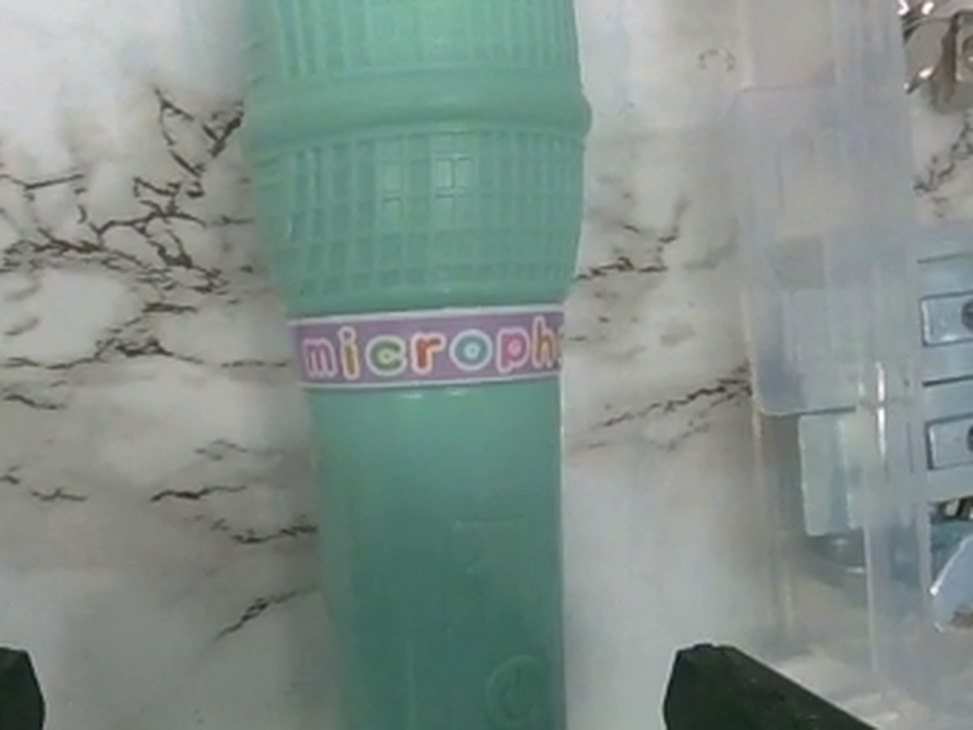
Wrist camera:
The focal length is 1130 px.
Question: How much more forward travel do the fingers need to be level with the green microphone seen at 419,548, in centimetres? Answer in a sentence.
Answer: Counting only the direction the gripper points, the green microphone seen at 419,548 is ahead of the jaw tips by 1.1 centimetres.

